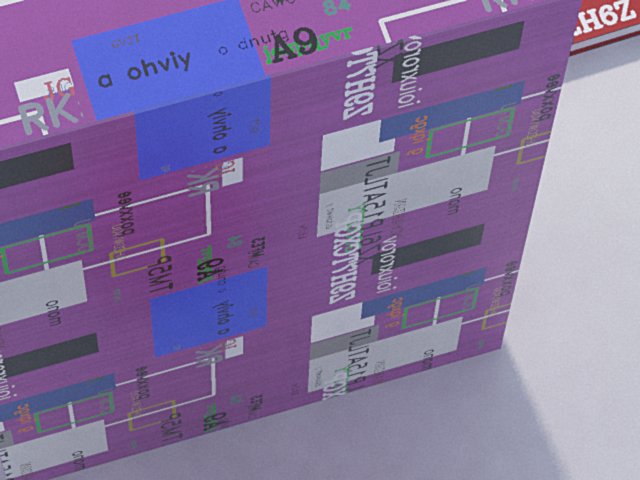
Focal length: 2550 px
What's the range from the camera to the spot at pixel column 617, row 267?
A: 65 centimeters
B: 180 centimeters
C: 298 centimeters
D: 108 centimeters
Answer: D
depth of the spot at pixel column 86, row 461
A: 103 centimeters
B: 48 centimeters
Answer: A
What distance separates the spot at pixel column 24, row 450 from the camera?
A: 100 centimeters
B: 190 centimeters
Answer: A
